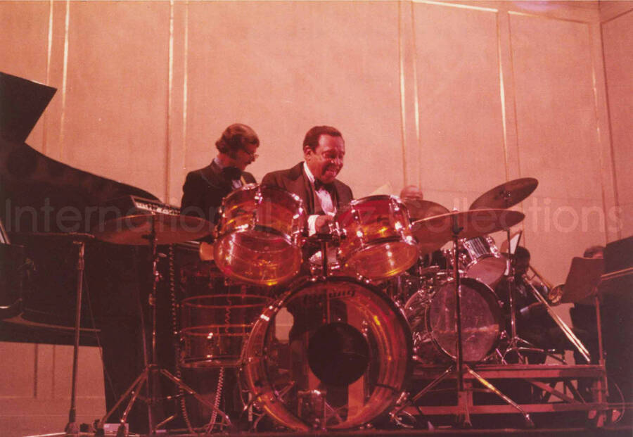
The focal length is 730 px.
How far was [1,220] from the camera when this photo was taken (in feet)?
12.3

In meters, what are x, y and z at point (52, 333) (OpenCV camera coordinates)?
(-1.53, 0.67, 4.21)

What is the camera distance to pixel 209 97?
6.54m

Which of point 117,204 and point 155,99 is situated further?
point 155,99

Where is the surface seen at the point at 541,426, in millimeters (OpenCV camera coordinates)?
(1412, 1300, 4566)

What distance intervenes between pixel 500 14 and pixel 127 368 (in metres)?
5.39

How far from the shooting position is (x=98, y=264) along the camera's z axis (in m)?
4.05

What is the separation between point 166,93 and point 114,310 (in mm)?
2951

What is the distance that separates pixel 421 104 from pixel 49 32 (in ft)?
11.4

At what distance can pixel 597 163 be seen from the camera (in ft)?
25.0

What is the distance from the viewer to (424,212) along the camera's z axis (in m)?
4.45

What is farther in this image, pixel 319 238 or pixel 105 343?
pixel 105 343

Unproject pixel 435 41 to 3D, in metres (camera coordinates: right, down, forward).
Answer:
(1.18, -1.76, 7.28)

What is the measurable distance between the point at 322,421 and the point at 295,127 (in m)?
3.97

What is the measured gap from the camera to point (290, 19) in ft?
22.5

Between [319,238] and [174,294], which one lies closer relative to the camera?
[319,238]

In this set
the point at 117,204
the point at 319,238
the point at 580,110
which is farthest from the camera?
the point at 580,110

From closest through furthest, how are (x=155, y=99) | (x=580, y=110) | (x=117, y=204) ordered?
(x=117, y=204)
(x=155, y=99)
(x=580, y=110)

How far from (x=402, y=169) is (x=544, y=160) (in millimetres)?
1560

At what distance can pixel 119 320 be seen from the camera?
13.2ft

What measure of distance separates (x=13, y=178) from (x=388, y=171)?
379 cm

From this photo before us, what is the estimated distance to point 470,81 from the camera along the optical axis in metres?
7.34

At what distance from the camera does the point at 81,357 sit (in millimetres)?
5965
